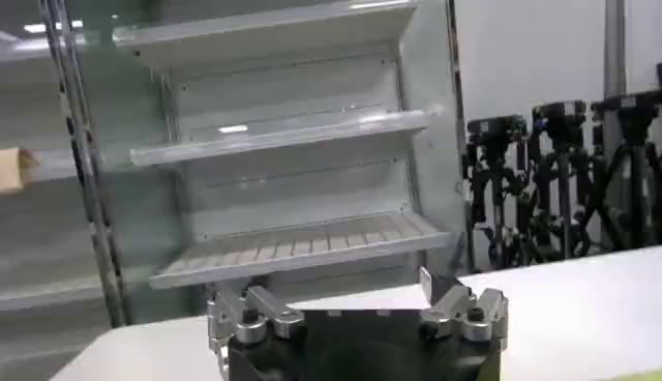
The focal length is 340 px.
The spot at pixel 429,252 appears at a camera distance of 124.7 centimetres.
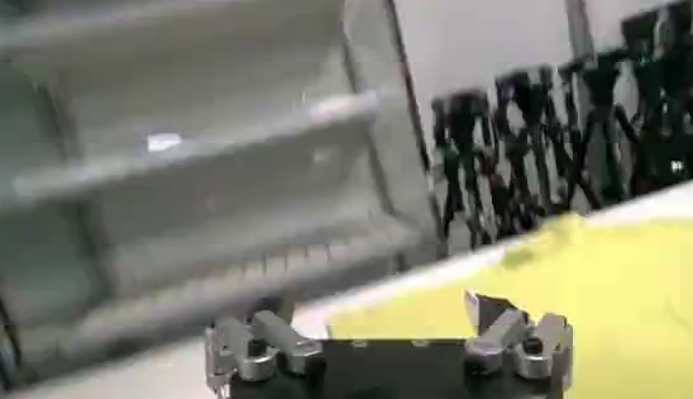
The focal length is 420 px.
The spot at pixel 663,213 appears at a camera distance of 62.3 centimetres.
